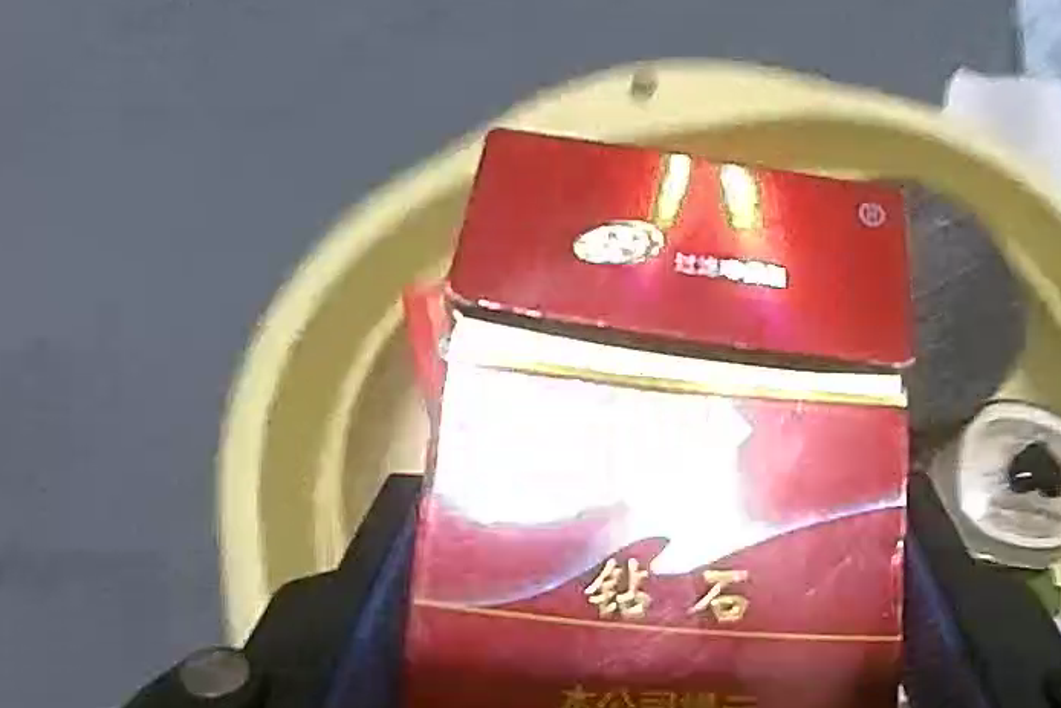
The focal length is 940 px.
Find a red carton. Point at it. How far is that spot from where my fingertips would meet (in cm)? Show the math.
Where the fingertips would meet: at (643, 503), depth ≈ 13.1 cm
Red carton: at (655, 626), depth ≈ 8.9 cm
Forward = object depth - fingertip depth = 8.9 - 13.1 = -4.2 cm
Right of the fingertips ≈ 0.1 cm
Down from the fingertips ≈ 0.2 cm
Total distance = √(forward² + right² + down²) = √((-4.2)² + 0.1² + 0.2²) = 4.2 cm
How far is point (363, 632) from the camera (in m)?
0.08
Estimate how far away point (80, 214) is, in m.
0.26
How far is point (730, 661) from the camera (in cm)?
8.8
